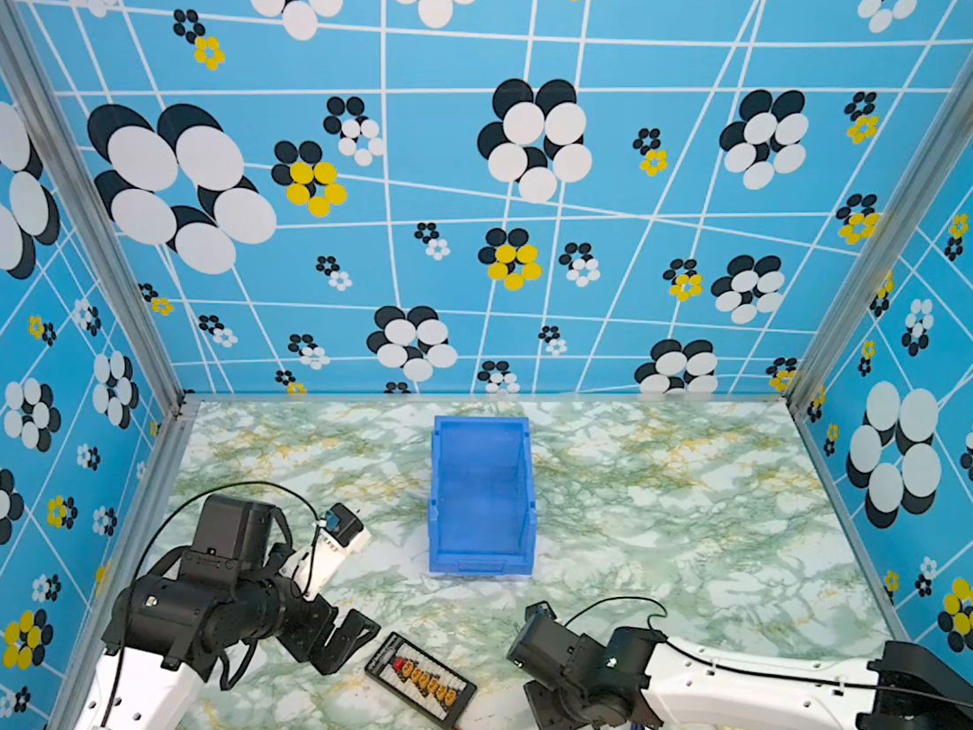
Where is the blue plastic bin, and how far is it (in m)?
(482, 490), 1.095 m
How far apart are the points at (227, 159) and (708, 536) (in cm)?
91.2
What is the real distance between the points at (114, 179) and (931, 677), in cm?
109.3
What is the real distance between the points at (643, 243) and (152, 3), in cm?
73.7
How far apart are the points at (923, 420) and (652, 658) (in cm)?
66.9
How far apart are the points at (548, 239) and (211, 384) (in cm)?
68.0
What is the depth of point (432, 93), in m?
0.864
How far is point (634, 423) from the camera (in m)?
1.188
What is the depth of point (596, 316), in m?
1.128
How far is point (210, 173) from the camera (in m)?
0.947
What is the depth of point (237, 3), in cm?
78.1
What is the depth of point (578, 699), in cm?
67.5
